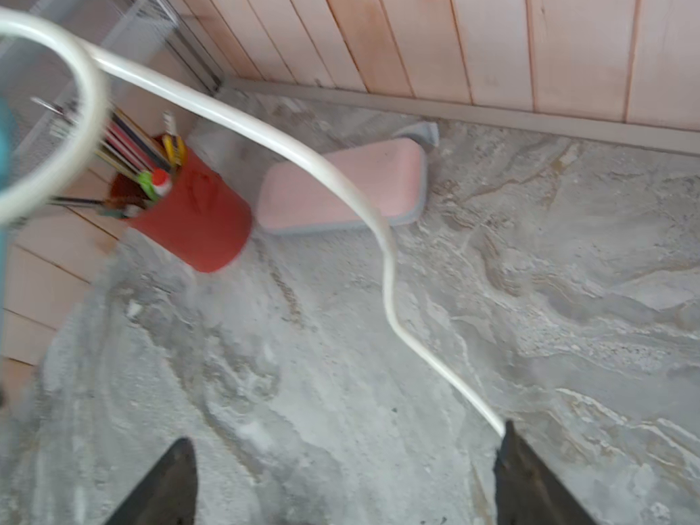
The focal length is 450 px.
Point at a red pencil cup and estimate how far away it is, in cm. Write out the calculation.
Position in the image: (197, 222)
Edges: (170, 252), (226, 185)
Size in the image = √((226 - 170)² + (252 - 185)²) = 87 px
Actual size ≈ 8.3 cm
Depth = focal length × actual size / size in the image = 450 × 8.3 / 87 = 42.9 cm
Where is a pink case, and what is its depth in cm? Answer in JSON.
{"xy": [383, 166], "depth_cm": 41.2}
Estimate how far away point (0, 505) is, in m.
0.47
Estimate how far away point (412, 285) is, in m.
0.39
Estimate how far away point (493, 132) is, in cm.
42.7
